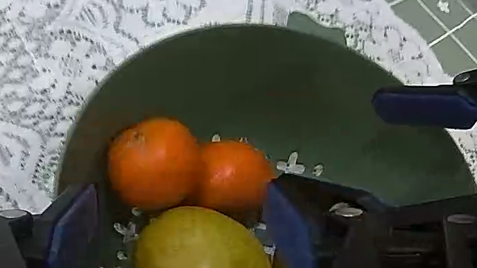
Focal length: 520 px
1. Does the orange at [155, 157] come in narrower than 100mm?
Yes.
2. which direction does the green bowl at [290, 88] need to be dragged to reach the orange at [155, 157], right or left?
Left.
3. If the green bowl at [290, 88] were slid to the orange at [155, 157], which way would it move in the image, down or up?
Down.
